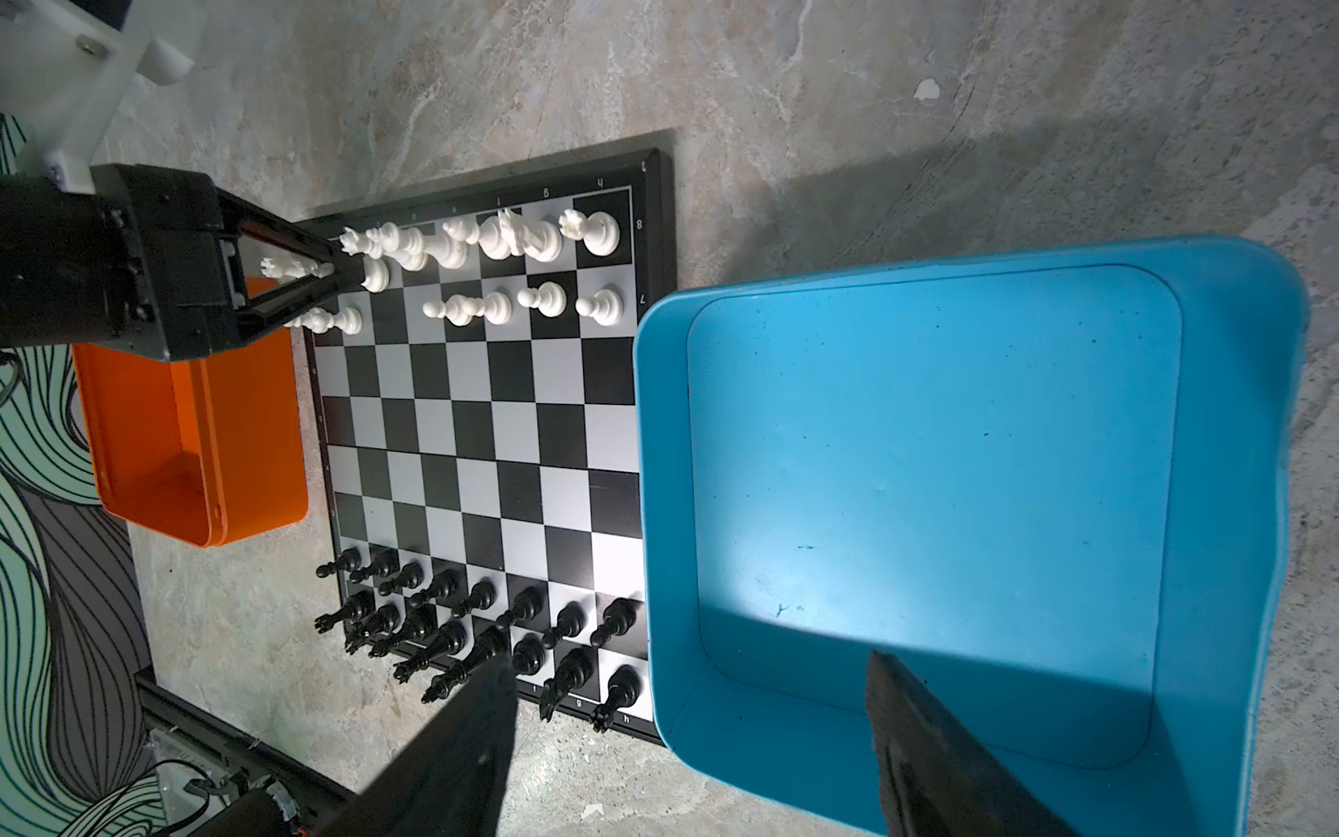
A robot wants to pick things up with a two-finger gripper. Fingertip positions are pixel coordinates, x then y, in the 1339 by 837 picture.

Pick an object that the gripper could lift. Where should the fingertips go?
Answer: [[506, 582], [543, 631]]

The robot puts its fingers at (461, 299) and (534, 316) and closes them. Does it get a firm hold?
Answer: No

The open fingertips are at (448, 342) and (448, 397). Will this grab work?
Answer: No

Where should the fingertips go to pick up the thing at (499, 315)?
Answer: [[496, 336], [498, 276]]

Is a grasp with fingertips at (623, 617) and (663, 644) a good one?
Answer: No

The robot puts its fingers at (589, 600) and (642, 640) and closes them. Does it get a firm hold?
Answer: Yes

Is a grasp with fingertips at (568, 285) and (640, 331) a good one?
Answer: Yes

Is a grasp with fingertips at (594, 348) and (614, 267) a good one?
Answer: Yes

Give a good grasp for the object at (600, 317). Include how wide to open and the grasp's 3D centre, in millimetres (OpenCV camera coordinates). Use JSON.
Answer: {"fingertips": [[598, 338], [610, 278]], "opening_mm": 27, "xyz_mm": [-40, -46, 224]}

